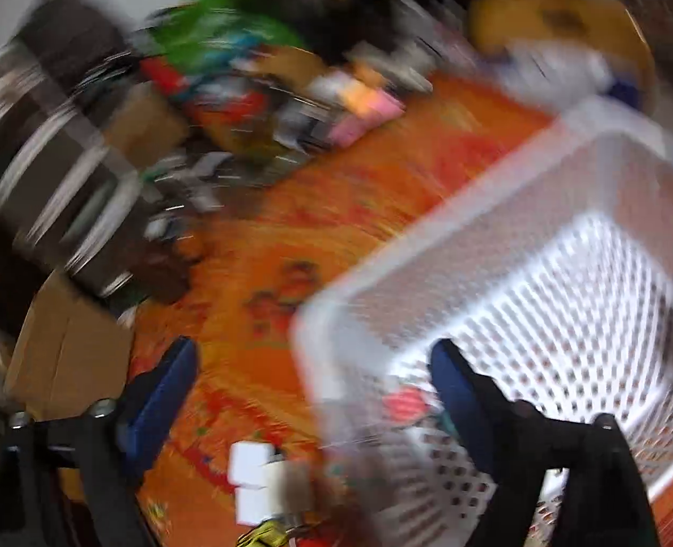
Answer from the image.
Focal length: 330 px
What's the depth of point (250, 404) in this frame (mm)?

345 mm or so.

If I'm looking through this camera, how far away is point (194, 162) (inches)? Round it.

About 22 in.

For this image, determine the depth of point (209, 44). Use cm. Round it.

Approximately 76 cm.

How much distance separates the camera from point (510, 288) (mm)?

The camera is 258 mm from point (510, 288).

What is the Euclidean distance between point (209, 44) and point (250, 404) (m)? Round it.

About 0.98 m.

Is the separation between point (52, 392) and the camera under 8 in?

no

